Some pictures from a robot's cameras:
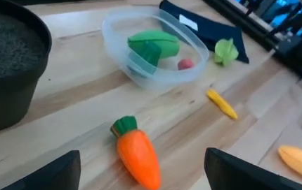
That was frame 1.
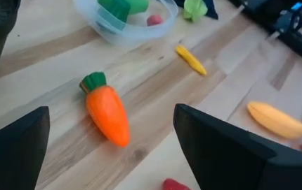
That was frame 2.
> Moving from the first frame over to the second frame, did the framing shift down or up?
Down
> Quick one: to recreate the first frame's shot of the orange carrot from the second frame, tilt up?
Yes
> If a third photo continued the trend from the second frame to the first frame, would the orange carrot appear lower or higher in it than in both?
Lower
